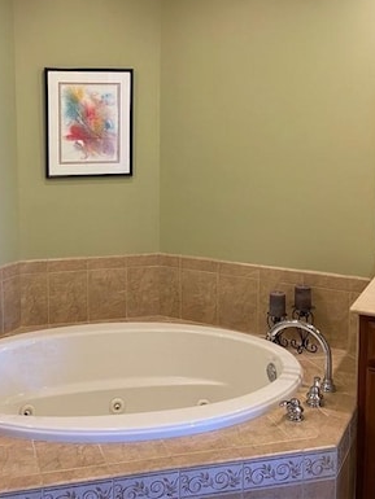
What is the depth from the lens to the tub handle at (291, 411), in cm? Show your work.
Opposite edges: (293, 397), (293, 422)
True span across the line of sight ≈ 9.1 cm
Apparent span = 422 − 397 = 25 px
Focal length ≈ 610 px
Distance from the camera = focal length × true span / apparent span = 610 × 9.1 / 25 = 222.0 cm
